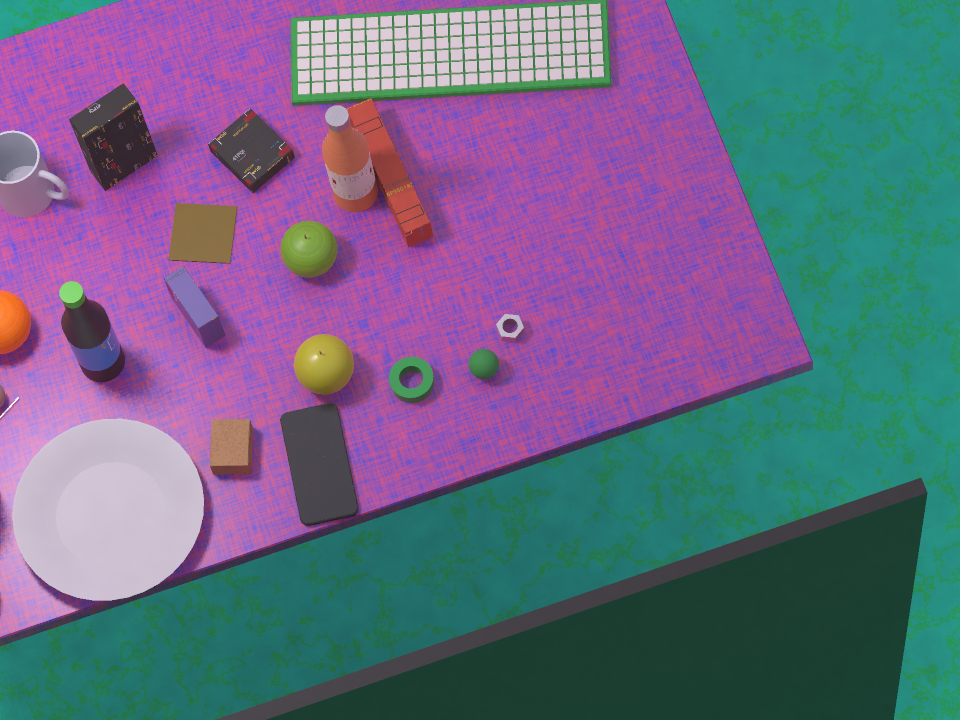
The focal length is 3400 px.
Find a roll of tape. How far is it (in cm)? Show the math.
Location: (409, 367)
Endpoints: (411, 357), (411, 402)
Apparent size = 402 - 357 = 45 px
Real size: about 6.1 cm
Depth = focal length * real size / apparent size = 3400 * 6.1 / 45 = 460.9 cm
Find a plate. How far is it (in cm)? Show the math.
Location: (108, 509)
Endpoints: (22, 552), (194, 466)
Apparent size = sqrt((194 - 22)^2 + (552 - 466)^2) = 192 px
Real size: about 24.6 cm
Depth = focal length * real size / apparent size = 3400 * 24.6 / 192 = 435.6 cm
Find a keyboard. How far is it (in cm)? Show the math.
Location: (450, 52)
Endpoints: (291, 61), (609, 43)
Apparent size = sqrt((609 - 291)^2 + (61 - 43)^2) = 319 px
Real size: about 43.4 cm
Depth = focal length * real size / apparent size = 3400 * 43.4 / 319 = 462.6 cm
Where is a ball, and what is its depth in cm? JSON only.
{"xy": [483, 364], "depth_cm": 442.1}
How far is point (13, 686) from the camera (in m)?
5.34
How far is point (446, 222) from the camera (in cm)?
454.3
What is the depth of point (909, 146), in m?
5.58
